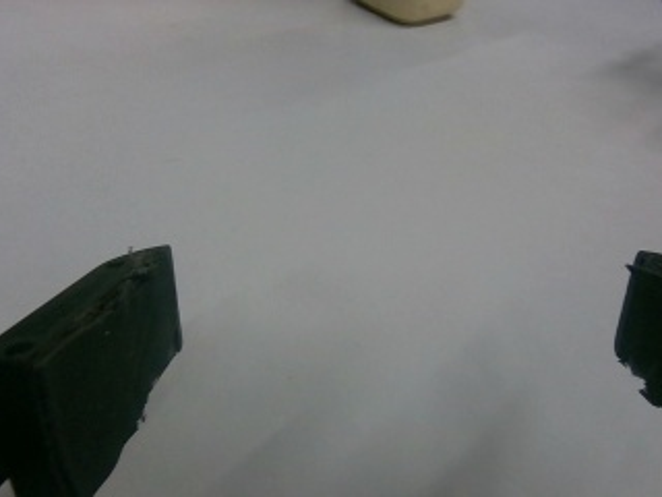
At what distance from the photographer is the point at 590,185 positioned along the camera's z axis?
0.727 feet

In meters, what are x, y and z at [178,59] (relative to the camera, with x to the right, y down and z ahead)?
(-0.087, -0.110, 0.262)

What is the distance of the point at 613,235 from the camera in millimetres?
196

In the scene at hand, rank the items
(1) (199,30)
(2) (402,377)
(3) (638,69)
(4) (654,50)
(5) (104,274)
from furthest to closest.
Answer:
(4) (654,50), (3) (638,69), (1) (199,30), (2) (402,377), (5) (104,274)

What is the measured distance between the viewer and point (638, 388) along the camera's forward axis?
0.142m

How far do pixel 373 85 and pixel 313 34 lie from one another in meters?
0.077

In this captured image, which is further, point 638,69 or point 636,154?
point 638,69

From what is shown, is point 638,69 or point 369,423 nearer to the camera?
point 369,423

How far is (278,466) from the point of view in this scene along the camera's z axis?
4.50 inches

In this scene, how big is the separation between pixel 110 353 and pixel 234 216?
4.32 inches

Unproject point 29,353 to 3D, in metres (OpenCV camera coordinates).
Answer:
(-0.037, 0.013, 0.057)

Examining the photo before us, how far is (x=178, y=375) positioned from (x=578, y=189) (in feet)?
0.658

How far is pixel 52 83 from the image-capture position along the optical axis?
0.227m

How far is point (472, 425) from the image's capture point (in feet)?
0.418

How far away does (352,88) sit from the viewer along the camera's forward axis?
263 mm

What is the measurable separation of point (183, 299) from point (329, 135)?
0.381ft

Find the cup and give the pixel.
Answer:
(410, 7)

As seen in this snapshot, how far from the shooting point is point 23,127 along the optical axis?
0.657ft
